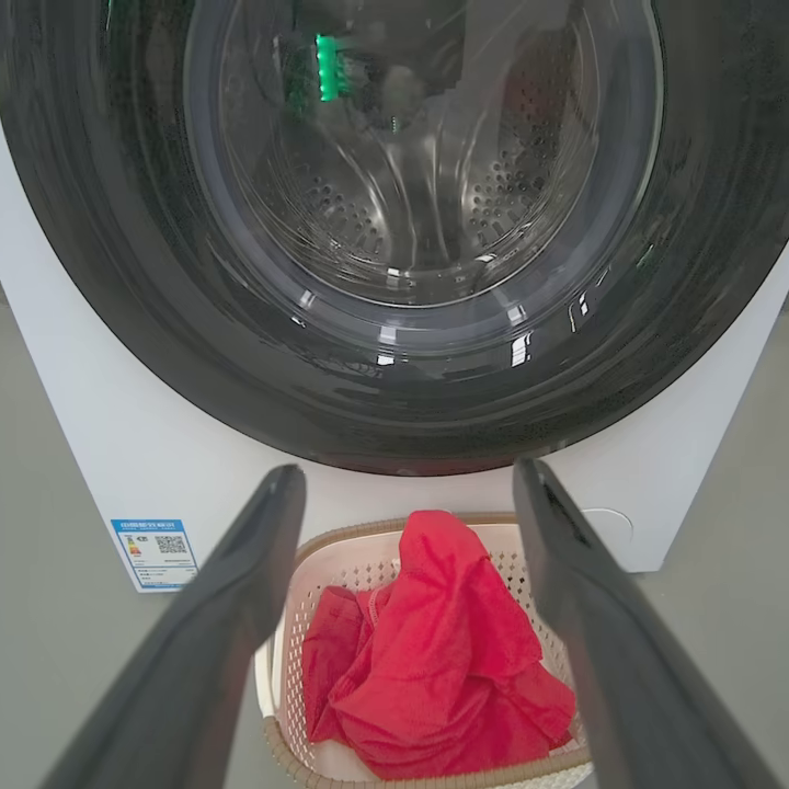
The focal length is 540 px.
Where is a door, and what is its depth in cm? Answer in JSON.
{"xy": [415, 218], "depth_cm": 38.2}
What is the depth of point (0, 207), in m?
0.335
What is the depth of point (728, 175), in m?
0.331
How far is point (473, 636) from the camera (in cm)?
41.0
